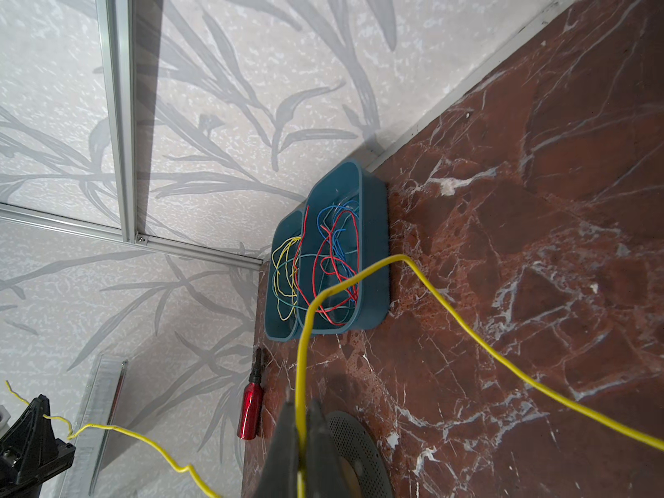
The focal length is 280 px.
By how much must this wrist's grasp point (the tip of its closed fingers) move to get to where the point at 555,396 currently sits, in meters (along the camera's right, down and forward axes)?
(0.182, 0.054, 0.144)

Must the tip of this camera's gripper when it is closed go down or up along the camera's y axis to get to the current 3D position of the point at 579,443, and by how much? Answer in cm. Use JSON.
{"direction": "down", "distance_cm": 7.9}

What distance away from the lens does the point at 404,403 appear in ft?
1.15

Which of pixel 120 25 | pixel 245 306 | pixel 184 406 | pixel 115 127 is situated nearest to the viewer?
pixel 120 25

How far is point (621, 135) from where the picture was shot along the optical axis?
24.1cm

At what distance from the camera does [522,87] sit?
31.0 centimetres

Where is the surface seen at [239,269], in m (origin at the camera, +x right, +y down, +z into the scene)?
(-0.319, 0.068, 0.924)

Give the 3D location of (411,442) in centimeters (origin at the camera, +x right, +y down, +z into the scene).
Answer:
(8.7, 20.6, 33.1)

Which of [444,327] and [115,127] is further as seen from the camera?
[115,127]

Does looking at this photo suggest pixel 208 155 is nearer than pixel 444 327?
No

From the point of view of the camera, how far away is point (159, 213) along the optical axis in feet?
2.21

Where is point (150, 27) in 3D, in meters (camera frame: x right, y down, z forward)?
(-0.217, -0.248, 0.311)

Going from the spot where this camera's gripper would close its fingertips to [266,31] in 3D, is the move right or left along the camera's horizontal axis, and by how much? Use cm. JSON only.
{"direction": "left", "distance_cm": 6.7}

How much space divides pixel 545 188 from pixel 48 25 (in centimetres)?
56.2

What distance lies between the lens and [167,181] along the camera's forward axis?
56.2cm

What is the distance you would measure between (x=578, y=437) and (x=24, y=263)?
1023mm

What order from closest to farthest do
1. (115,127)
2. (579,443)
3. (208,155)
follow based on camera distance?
(579,443) → (115,127) → (208,155)

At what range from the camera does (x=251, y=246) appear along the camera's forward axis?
33.77 inches

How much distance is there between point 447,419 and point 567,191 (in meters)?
0.23

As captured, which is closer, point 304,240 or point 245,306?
point 304,240

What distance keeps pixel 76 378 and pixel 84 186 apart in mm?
435

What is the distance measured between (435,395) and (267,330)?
1.185ft

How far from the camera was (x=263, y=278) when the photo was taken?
33.51 inches

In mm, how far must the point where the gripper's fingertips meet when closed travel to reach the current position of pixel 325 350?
429

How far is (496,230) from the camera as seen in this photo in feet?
0.99

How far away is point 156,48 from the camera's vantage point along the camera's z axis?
0.33m

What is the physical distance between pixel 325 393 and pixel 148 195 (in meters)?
0.55
